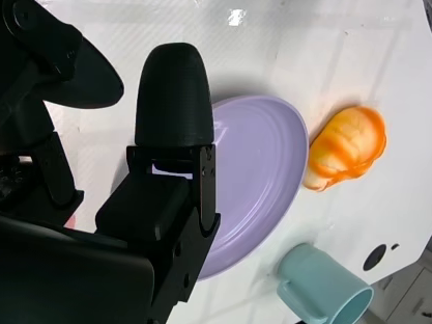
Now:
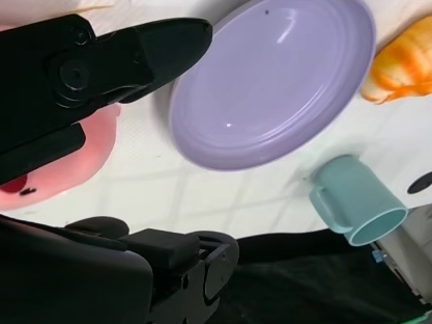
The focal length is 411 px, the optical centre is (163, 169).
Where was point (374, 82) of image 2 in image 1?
[313, 172]
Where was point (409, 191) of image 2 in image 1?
[365, 268]
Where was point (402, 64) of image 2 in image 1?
[333, 153]
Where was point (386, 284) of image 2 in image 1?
out of view
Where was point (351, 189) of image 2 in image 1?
[316, 277]
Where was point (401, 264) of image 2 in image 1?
out of view
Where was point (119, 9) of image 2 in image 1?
[69, 138]
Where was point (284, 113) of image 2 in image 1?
[238, 214]
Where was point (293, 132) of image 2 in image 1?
[250, 230]
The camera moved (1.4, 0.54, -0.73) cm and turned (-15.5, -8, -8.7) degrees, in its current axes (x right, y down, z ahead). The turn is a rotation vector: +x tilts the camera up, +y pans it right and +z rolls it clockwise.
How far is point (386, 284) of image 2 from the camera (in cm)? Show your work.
Same point in image 1: out of view, so can't triangulate
Depth by eye ≈ 106.0 cm
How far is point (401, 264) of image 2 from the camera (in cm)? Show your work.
Same point in image 1: out of view, so can't triangulate
Depth by eye ≈ 198.2 cm
